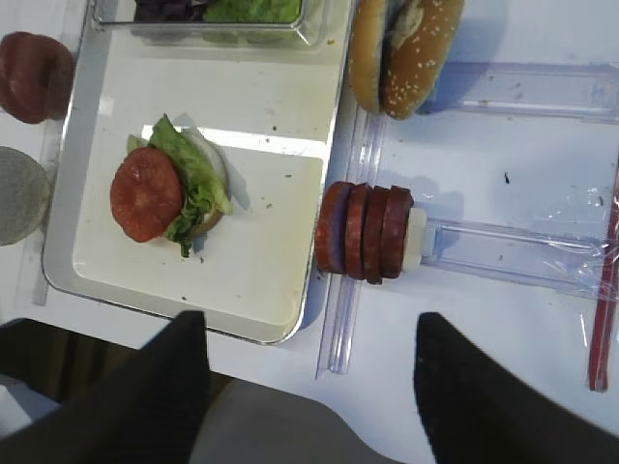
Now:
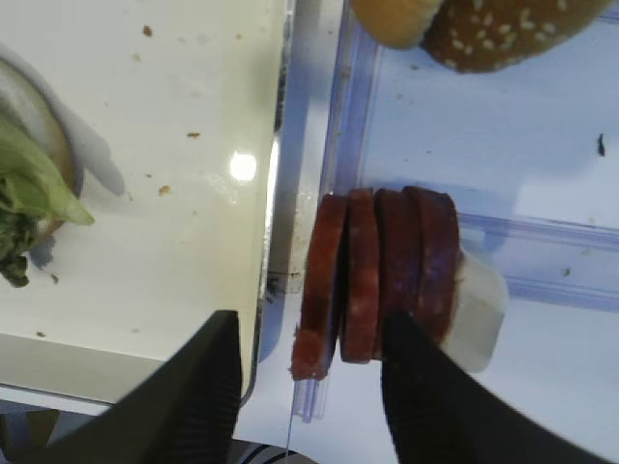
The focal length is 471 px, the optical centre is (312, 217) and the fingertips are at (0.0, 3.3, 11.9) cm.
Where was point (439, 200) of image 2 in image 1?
[402, 188]
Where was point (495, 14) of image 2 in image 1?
[398, 85]
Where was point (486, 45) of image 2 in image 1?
[399, 99]
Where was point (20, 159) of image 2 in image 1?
[206, 177]
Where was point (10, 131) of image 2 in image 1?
[204, 164]
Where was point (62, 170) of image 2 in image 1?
[222, 189]
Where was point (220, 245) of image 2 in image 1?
[293, 237]
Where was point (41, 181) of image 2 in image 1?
[212, 186]
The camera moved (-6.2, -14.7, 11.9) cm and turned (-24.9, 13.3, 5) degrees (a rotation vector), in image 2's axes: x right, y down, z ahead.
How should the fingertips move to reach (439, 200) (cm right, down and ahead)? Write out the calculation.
Match in image 1: (402, 188)
Lens distortion: small
Without the rotation = (402, 188) rotated by (24.9, -13.3, -5) degrees = (281, -40)
Shift in y = -40 − 200 = -240 px
Pixels from centre = -40 − 217 = -257 px
Depth = (focal length × move down − pixels from centre × move ahead) / shift = (471 × (-14.7) − (-257) × 11.9) / (-240) = (-6923.7 − (-3058.3)) / (-240) = -3865.4 / (-240) = 16.1 cm
Right of the camera = (x − centre x) × depth / focal length = (439 − 312) × 16.1 / 471 = 4.3 cm
Down from the camera = (y − centre y) × depth / focal length = (200 − 217) × 16.1 / 471 = -0.6 cm
Offset = (right, down, depth) − fingertips = (4.3, -0.6, 16.1) − (0.0, 3.3, 11.9) = (4.3, -3.9, 4.2) cm
Between the fingers? no
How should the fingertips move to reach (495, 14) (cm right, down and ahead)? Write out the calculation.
Match in image 1: (398, 85)
Lens distortion: small
Without the rotation = (398, 85) rotated by (24.9, -13.3, -5) degrees = (269, -187)
Shift in x = 269 − 495 = -226 px
Pixels from centre = 269 − 312 = -43 px
Depth = (focal length × move right − pixels from centre × move ahead) / shift = (471 × (-6.2) − (-43) × 11.9) / (-226) = (-2920.2 − (-511.7)) / (-226) = -2408.5 / (-226) = 10.7 cm
Right of the camera = (x − centre x) × depth / focal length = (495 − 312) × 10.7 / 471 = 4.2 cm
Down from the camera = (y − centre y) × depth / focal length = (14 − 217) × 10.7 / 471 = -4.6 cm
Offset = (right, down, depth) − fingertips = (4.2, -4.6, 10.7) − (0.0, 3.3, 11.9) = (4.2, -7.9, -1.2) cm
Between the fingers? no
